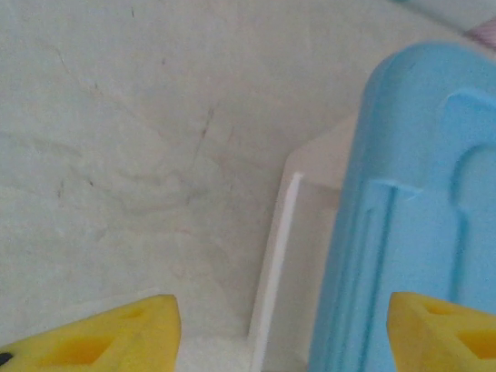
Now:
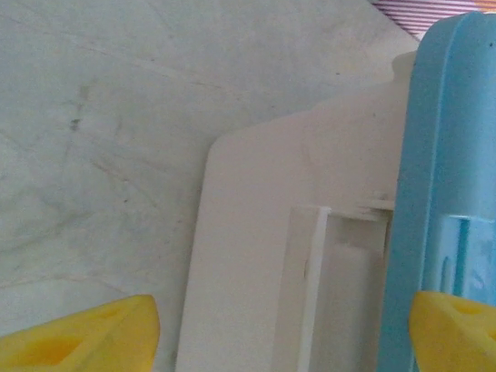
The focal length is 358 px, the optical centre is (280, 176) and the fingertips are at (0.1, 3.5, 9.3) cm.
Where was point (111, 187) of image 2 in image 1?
[222, 176]
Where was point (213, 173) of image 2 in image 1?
[290, 168]
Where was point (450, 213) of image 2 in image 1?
[372, 178]
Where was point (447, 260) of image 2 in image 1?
[370, 213]
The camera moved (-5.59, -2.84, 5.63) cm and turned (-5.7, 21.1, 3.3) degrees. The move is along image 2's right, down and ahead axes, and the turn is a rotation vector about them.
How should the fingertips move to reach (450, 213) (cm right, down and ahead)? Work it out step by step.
In image 1: (372, 178)
Lens distortion: small
Without the rotation = (372, 178) rotated by (5.7, -21.1, -3.3) degrees = (237, 141)
Shift in x = 237 - 450 = -213 px
Pixels from centre = 237 - 280 = -43 px
Depth = (focal length * move right - pixels from centre * move ahead) / shift = (358 * (-5.59) - (-43) * 5.63) / (-213) = (-2001.22 - (-242.09)) / (-213) = -1759.13 / (-213) = 8.3 cm
Right of the camera = (x - centre x) * depth / focal length = (450 - 280) * 8.3 / 358 = 3.9 cm
Down from the camera = (y - centre y) * depth / focal length = (213 - 176) * 8.3 / 358 = 0.9 cm
From the fingertips = (right, down, depth) - fingertips = (3.9, 0.9, 8.3) - (0.1, 3.5, 9.3) = (3.8, -2.6, -1.0) cm
Between the fingers? no
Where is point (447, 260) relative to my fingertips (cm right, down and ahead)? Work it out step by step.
In image 1: (370, 213)
Lens distortion: small
Without the rotation = (370, 213) rotated by (5.7, -21.1, -3.3) degrees = (237, 175)
Shift in x = 237 - 447 = -210 px
Pixels from centre = 237 - 280 = -43 px
Depth = (focal length * move right - pixels from centre * move ahead) / shift = (358 * (-5.59) - (-43) * 5.63) / (-210) = (-2001.22 - (-242.09)) / (-210) = -1759.13 / (-210) = 8.4 cm
Right of the camera = (x - centre x) * depth / focal length = (447 - 280) * 8.4 / 358 = 3.9 cm
Down from the camera = (y - centre y) * depth / focal length = (260 - 176) * 8.4 / 358 = 2.0 cm
From the fingertips = (right, down, depth) - fingertips = (3.9, 2.0, 8.4) - (0.1, 3.5, 9.3) = (3.8, -1.5, -0.9) cm
Between the fingers? maybe
